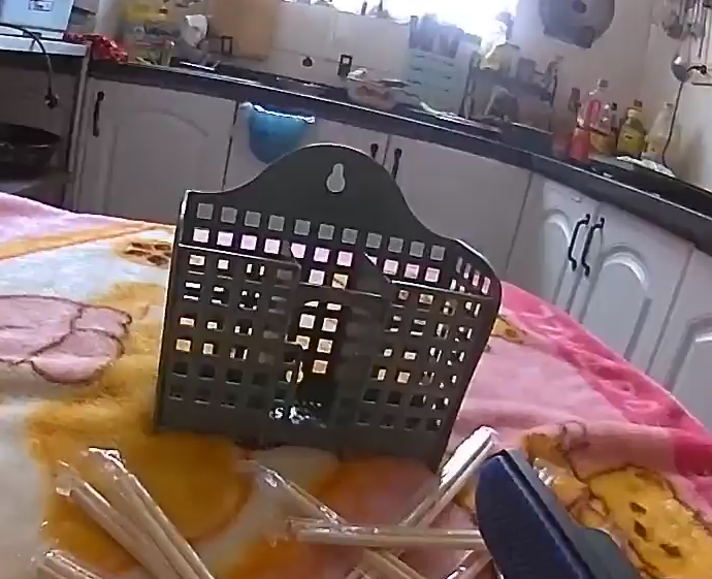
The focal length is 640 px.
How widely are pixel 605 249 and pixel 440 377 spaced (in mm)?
1022

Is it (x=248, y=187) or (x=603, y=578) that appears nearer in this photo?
(x=603, y=578)

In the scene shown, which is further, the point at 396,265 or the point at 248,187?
the point at 396,265

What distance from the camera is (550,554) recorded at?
90 millimetres

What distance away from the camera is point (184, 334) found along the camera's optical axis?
317 millimetres

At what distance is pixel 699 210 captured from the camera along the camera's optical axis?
48.78 inches

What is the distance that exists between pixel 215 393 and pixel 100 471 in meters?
0.08

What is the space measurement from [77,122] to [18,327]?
136.9cm

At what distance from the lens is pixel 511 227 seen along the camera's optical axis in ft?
5.76

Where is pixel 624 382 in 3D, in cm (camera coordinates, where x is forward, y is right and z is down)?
(60.5, 27.8, 9.1)

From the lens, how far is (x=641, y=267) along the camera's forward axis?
1.10m

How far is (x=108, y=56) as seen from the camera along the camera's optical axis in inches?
60.53

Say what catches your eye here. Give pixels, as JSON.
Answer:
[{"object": "holder", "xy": [322, 317]}]

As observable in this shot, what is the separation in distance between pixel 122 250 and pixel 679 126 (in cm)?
191.1

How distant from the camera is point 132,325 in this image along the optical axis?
1.465 ft

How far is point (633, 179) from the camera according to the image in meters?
1.30

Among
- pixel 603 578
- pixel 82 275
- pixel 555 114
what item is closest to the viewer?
pixel 603 578

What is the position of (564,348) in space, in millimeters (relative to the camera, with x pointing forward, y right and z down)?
(652, 225, 60)
